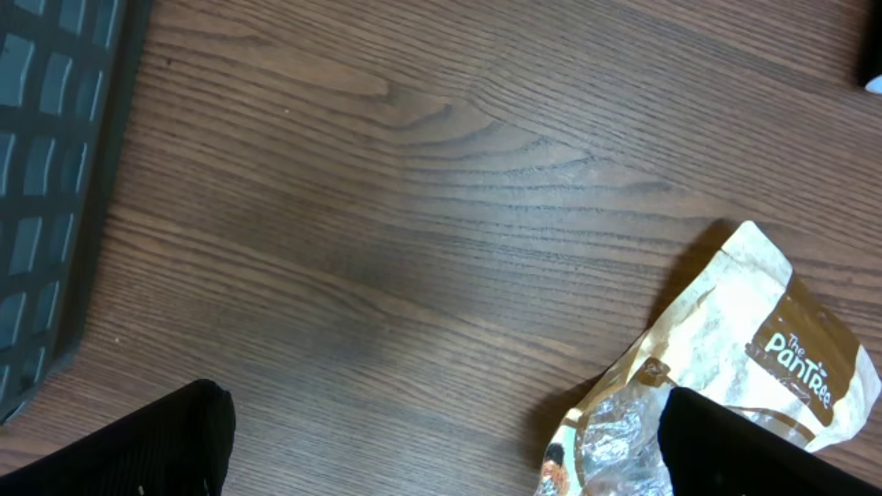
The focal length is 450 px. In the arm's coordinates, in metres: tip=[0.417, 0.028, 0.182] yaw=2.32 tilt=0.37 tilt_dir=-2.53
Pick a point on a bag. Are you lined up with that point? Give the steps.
Bag: pixel (729, 350)
Where the gripper would land: (424, 274)
Error right in the image ≈ 0.177 m
Error up in the image ≈ -0.039 m
Image right, in the arm's axes = (cos(yaw), sin(yaw)) = (cos(2.32), sin(2.32)) = (-0.681, 0.732)
Image up, in the arm's axes = (-sin(yaw), cos(yaw)) = (-0.732, -0.681)
Move = error right · image right + error up · image up = 0.177 · (-0.681, 0.732) + (-0.039) · (-0.732, -0.681) = (-0.092, 0.156) m
Target = tip + move = (0.417, 0.028) + (-0.092, 0.156) = (0.325, 0.184) m
Distance to move = √((-0.092)² + 0.156²) = 0.181 m
Lined up (within 0.02 m)? 0.181 ≥ 0.02, so no
